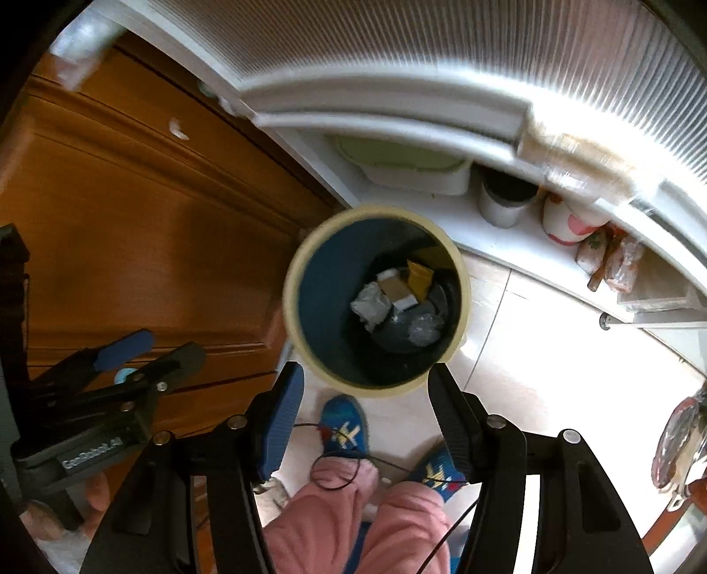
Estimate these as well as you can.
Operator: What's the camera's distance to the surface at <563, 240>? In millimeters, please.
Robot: 344 millimeters
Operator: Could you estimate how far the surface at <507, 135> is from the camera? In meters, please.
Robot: 0.130 meters
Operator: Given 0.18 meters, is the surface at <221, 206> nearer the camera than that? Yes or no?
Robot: no
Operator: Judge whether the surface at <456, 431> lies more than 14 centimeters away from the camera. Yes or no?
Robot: no
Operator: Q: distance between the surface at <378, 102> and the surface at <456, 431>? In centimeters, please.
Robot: 19.7 centimeters
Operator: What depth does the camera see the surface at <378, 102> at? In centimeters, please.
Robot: 15.5 centimeters
